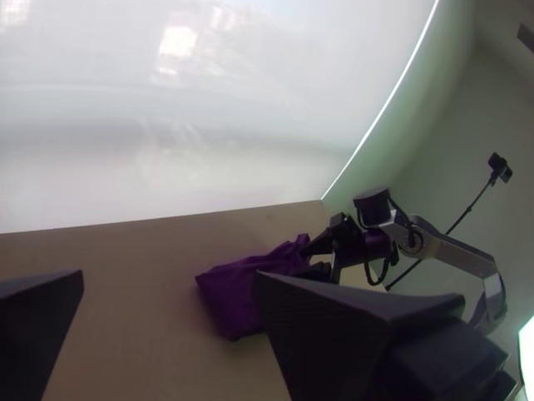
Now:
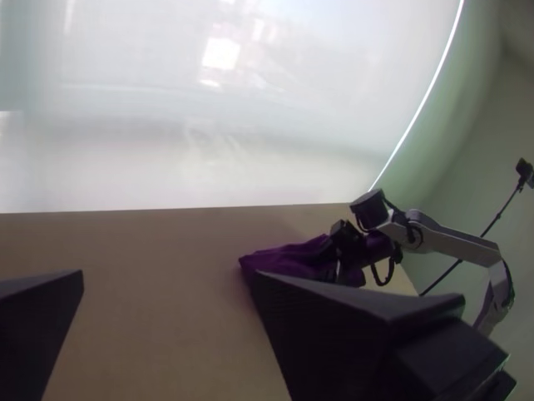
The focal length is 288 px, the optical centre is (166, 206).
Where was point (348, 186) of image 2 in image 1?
[310, 184]
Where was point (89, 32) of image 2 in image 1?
[27, 28]
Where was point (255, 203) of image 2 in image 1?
[215, 205]
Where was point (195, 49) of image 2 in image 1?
[148, 43]
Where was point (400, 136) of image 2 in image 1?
[368, 130]
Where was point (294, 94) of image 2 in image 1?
[258, 90]
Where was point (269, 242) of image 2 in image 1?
[231, 252]
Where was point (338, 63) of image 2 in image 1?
[307, 57]
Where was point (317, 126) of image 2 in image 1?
[282, 123]
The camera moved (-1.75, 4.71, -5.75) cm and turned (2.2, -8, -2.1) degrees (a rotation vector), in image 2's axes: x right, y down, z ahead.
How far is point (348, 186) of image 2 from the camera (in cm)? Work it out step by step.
Same point in image 1: (310, 184)
Lens distortion: too large to triangulate
Depth by eye ≈ 101.3 cm
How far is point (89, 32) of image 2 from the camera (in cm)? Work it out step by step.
Same point in image 1: (27, 28)
Lens distortion: too large to triangulate
Depth by eye ≈ 46.3 cm
